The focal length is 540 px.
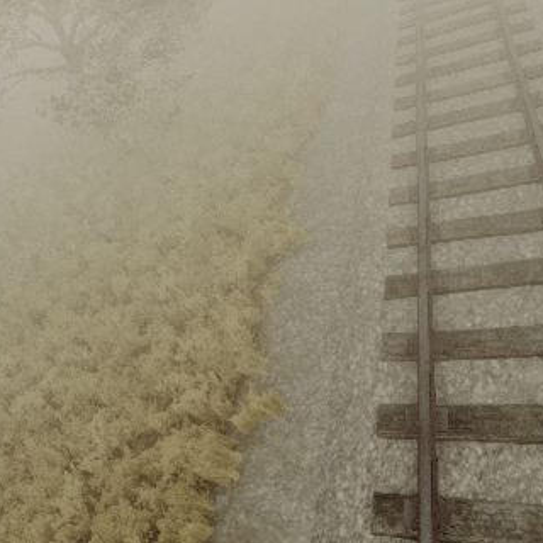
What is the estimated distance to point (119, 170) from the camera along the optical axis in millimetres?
14596

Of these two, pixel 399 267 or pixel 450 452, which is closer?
pixel 450 452

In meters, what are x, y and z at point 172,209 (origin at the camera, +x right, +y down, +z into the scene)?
(-2.22, -1.32, 11.76)

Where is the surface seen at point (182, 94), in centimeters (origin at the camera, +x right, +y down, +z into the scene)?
(-305, -577, 1807)

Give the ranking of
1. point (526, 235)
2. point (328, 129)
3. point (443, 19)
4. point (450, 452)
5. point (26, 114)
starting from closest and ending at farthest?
point (450, 452) < point (526, 235) < point (328, 129) < point (443, 19) < point (26, 114)

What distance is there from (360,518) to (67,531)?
3667mm

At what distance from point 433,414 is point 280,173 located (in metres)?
7.09

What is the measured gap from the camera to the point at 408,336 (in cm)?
673

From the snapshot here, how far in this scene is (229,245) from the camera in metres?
10.5

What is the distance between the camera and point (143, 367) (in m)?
7.92

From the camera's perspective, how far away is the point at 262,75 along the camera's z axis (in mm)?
15930

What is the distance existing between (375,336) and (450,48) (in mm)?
8035

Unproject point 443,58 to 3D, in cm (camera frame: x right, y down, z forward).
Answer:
(335, -429, 1234)

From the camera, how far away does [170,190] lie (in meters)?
12.8

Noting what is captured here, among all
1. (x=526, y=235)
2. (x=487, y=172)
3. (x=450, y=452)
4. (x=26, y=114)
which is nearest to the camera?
(x=450, y=452)

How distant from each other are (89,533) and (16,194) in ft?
38.4

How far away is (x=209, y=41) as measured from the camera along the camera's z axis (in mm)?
20468

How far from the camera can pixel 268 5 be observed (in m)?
21.3

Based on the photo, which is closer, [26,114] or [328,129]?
[328,129]

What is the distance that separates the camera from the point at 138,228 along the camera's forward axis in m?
11.7

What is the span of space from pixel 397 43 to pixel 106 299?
8899 mm

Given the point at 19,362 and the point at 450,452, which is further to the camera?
the point at 19,362

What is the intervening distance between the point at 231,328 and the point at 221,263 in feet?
6.37
